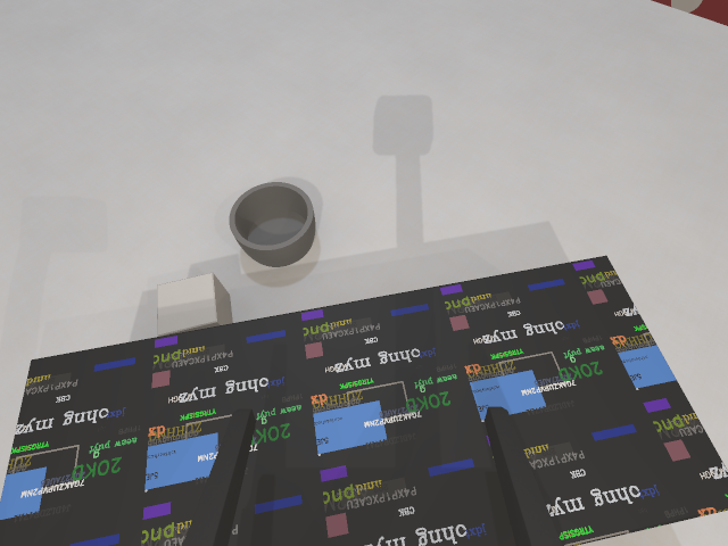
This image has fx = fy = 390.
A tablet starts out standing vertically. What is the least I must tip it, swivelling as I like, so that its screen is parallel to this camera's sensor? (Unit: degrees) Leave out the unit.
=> 62
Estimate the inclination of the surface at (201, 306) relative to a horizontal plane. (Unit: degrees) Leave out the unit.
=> 0
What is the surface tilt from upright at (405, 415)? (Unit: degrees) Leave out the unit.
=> 90
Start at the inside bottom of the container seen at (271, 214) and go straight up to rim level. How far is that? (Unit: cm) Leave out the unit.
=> 2.1
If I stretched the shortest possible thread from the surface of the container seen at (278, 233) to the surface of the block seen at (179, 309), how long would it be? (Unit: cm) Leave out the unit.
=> 2.3
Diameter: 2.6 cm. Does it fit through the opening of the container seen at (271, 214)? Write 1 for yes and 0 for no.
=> 1
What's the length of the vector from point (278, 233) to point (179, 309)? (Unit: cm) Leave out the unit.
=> 7.6
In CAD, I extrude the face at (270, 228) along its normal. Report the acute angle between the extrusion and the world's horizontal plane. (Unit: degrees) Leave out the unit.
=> 90
